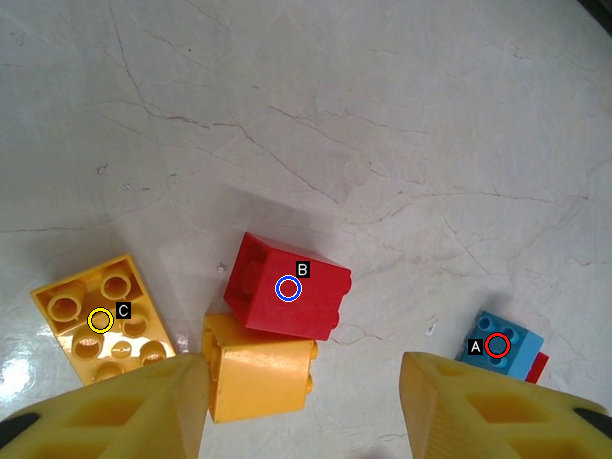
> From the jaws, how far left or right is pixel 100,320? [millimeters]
Looks like 69 millimeters left.
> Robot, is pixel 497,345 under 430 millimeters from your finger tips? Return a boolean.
True
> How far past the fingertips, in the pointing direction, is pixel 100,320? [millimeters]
Estimated 34 millimeters.
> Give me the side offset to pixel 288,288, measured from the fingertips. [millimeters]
Close to 5 millimeters left.
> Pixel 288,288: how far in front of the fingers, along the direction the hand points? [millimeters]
Close to 51 millimeters.
